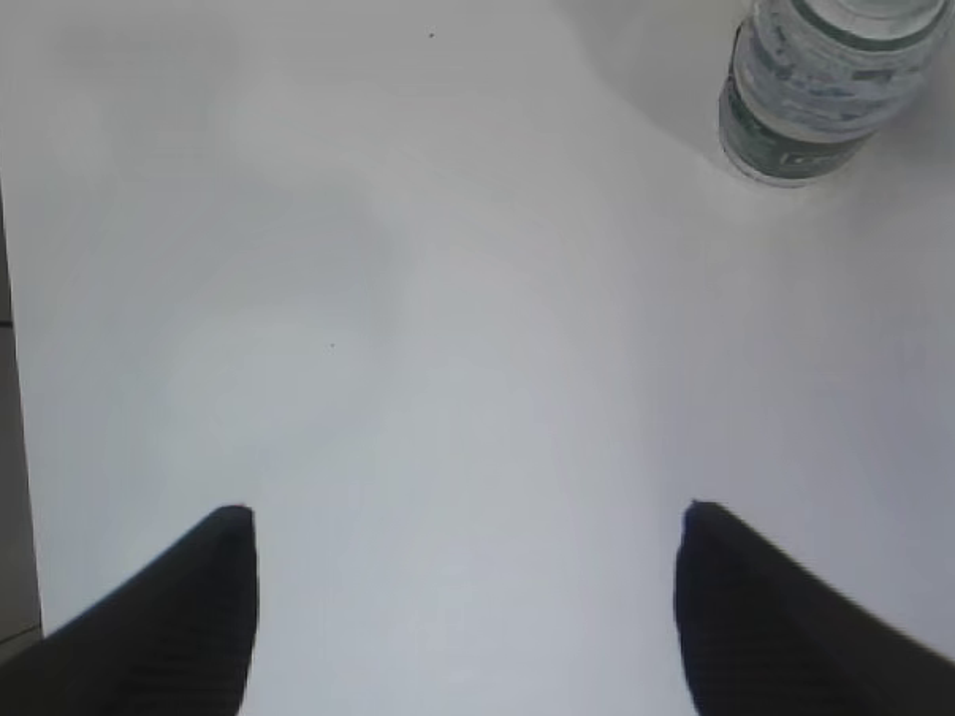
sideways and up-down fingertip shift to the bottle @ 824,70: 0.11 meters to the right, 0.07 meters up
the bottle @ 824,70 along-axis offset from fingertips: 0.14 meters
